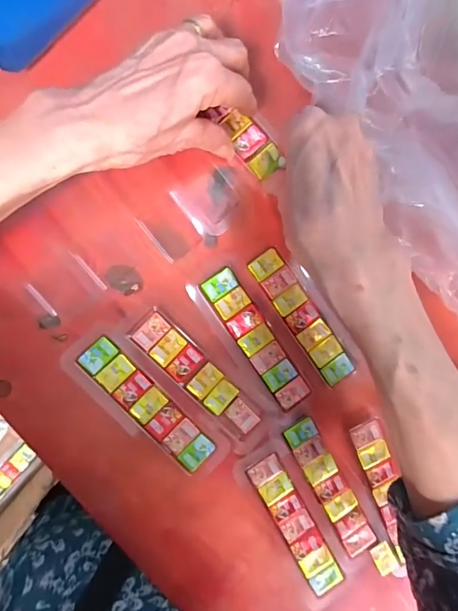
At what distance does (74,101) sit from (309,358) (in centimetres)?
23.2

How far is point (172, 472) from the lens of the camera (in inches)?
11.26

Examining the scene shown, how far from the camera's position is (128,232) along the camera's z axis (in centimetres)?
28.5

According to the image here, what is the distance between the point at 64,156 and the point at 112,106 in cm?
3.8

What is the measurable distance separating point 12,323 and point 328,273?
0.724ft

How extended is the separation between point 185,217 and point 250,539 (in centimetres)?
25.8

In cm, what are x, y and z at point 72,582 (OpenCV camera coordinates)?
(-12.6, 22.1, 30.3)

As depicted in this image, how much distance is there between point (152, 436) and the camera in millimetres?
279

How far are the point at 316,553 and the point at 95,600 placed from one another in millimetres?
175

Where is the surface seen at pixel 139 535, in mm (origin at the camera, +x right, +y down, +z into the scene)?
(-68, 176, 290)

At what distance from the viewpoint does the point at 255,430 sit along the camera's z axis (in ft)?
0.963

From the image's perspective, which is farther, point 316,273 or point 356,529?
point 356,529

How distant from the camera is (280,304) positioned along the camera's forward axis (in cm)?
29.6

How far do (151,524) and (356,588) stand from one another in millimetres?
177

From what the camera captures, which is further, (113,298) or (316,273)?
(113,298)

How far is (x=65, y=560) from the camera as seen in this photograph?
317 mm

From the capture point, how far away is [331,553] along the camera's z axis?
30.3 centimetres

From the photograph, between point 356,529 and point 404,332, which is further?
point 356,529

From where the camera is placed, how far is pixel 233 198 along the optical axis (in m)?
0.296

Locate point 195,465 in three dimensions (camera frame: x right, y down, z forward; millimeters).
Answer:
(-25, 120, 285)

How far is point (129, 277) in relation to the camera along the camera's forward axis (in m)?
0.286
